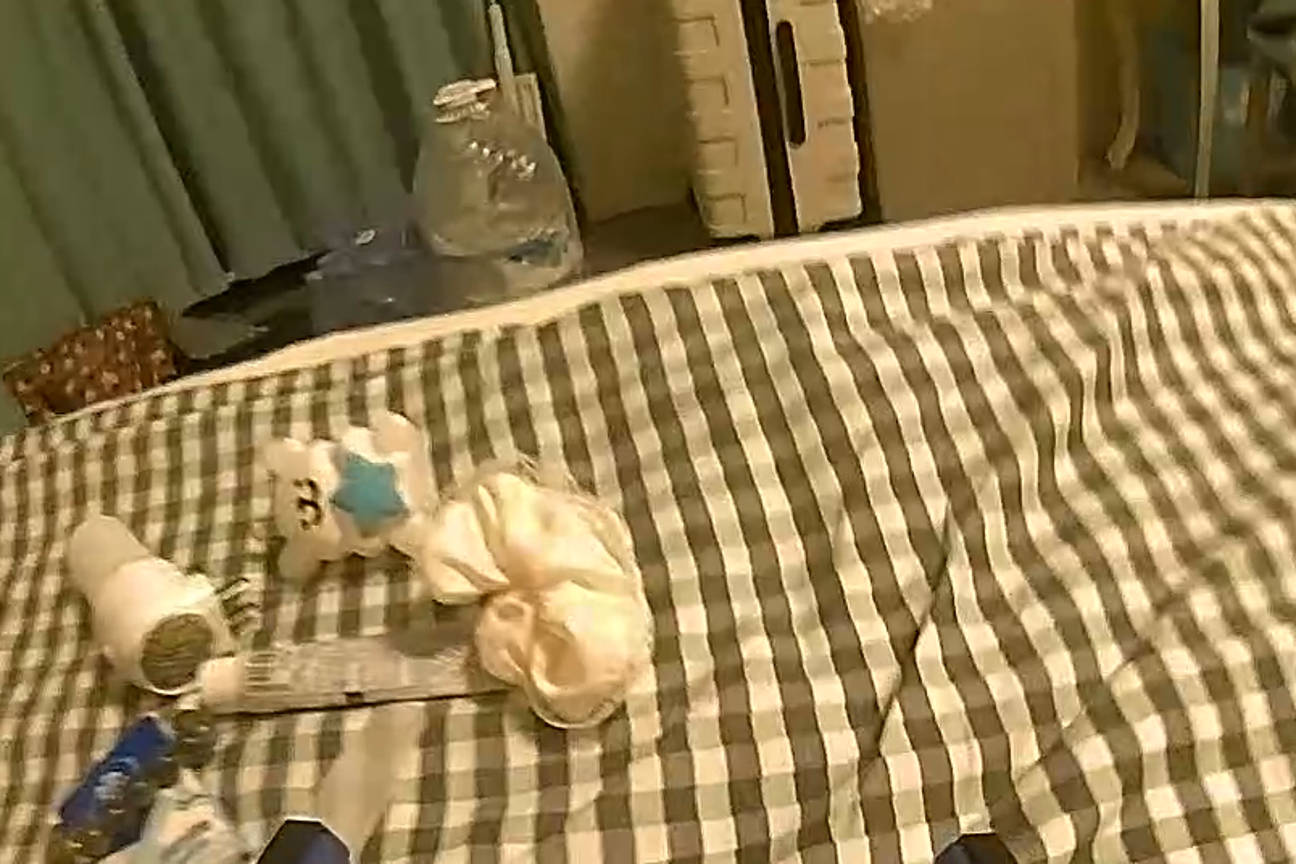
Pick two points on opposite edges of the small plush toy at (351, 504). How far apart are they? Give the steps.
Actual size ~ 4.2 cm
Endpoints: (334, 438), (365, 555)
Size in the image = sqrt((365 - 334)**2 + (555 - 438)**2) = 121 px
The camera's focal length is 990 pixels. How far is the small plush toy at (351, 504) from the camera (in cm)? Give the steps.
Depth = focal length * actual size / size in the image = 990 * 4.2 / 121 = 34.4 cm
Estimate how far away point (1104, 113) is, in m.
1.603
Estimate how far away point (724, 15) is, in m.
1.294
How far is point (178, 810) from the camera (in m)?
0.266
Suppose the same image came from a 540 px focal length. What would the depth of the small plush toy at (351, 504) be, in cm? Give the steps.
Depth = focal length * actual size / size in the image = 540 * 4.2 / 121 = 18.7 cm
